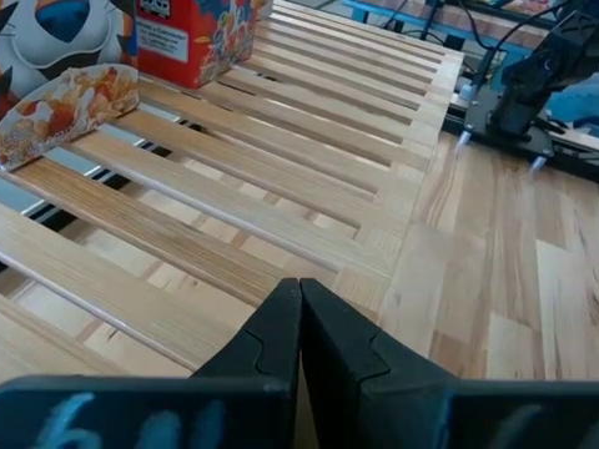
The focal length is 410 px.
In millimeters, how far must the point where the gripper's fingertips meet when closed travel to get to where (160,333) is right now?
39

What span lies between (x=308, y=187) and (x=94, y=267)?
0.086 meters

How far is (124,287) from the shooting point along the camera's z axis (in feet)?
0.356

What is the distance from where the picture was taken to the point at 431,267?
1.323 feet

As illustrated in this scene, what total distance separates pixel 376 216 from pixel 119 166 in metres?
0.101

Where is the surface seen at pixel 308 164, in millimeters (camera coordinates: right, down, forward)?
(4, -27, 180)

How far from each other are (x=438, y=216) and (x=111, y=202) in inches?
15.90

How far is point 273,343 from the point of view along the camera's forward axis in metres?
0.068

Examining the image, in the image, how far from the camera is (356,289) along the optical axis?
0.129 metres

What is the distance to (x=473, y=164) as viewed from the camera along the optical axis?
1.931 ft

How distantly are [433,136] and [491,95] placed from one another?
1.957ft

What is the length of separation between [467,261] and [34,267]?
0.398m

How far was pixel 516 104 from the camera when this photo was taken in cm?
60.3

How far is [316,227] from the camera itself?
0.484ft

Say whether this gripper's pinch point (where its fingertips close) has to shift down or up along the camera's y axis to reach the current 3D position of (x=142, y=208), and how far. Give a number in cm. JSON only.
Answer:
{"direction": "up", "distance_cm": 2.5}

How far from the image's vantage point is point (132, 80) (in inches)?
6.71

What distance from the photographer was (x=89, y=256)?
11.4cm

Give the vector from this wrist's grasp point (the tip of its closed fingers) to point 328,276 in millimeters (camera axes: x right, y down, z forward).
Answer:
(8, -3, 21)

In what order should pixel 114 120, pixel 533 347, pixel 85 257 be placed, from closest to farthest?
pixel 85 257, pixel 114 120, pixel 533 347

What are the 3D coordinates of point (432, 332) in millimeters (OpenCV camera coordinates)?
(109, 89, 342)

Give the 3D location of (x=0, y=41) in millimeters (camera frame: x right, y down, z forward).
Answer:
(-88, -54, 112)

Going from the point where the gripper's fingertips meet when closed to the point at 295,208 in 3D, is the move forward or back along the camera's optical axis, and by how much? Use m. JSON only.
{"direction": "forward", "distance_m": 0.045}

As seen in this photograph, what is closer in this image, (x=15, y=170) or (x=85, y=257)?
(x=85, y=257)

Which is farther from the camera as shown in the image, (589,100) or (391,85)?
(589,100)

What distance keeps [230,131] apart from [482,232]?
0.367 metres

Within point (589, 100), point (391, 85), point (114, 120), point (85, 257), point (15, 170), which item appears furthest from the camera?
point (589, 100)

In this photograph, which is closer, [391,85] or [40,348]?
[40,348]
